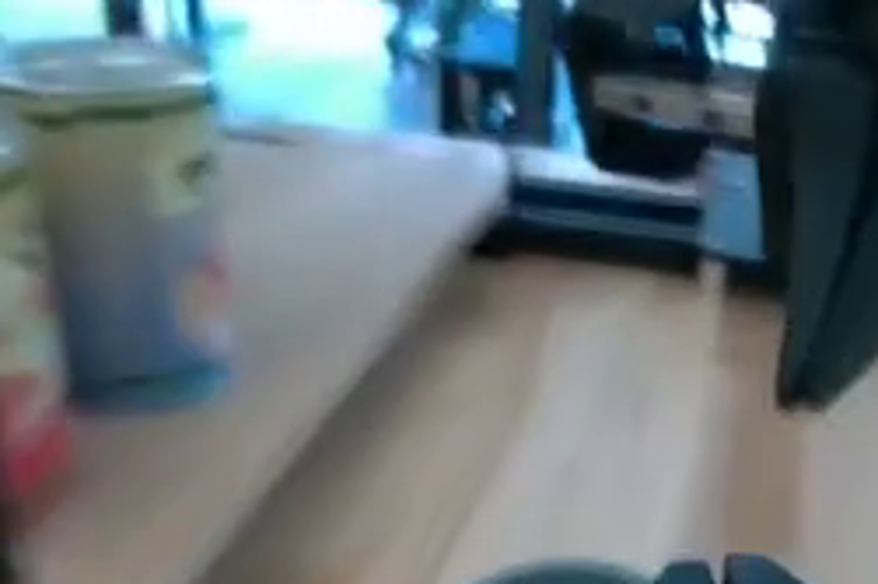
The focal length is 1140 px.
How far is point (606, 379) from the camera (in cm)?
48.6
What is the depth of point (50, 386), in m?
0.283
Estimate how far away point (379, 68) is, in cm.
337.3
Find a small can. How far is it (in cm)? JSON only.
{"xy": [113, 96], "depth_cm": 30.2}
